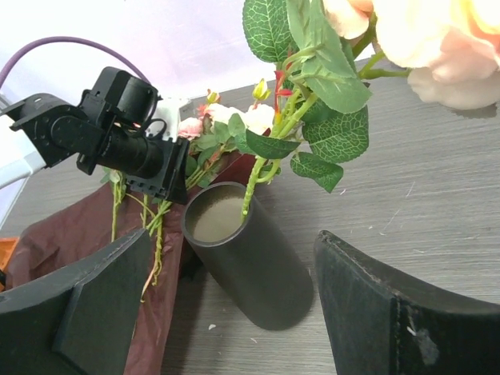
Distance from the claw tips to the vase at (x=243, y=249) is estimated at 15 centimetres.
